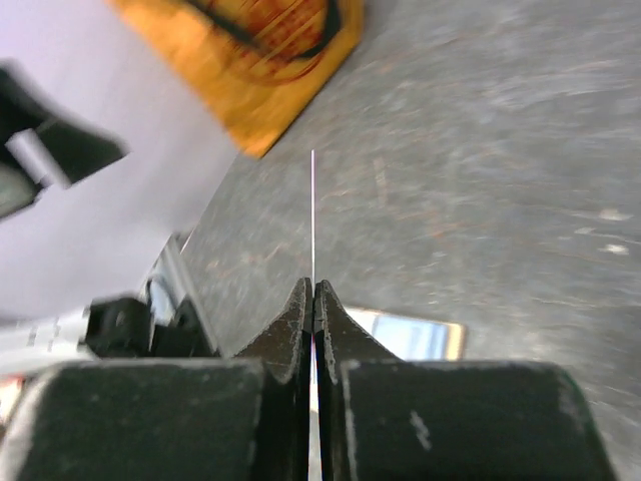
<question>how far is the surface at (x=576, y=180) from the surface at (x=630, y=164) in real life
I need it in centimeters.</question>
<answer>~3 centimeters</answer>
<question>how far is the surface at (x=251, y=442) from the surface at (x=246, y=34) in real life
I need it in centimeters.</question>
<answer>~55 centimeters</answer>
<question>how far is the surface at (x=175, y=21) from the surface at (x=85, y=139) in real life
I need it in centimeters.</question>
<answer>~30 centimeters</answer>
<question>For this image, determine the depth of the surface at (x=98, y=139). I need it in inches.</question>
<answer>~11 inches</answer>
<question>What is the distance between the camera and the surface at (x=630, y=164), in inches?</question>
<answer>~10 inches</answer>
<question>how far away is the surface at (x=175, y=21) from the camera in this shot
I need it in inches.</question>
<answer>~20 inches</answer>
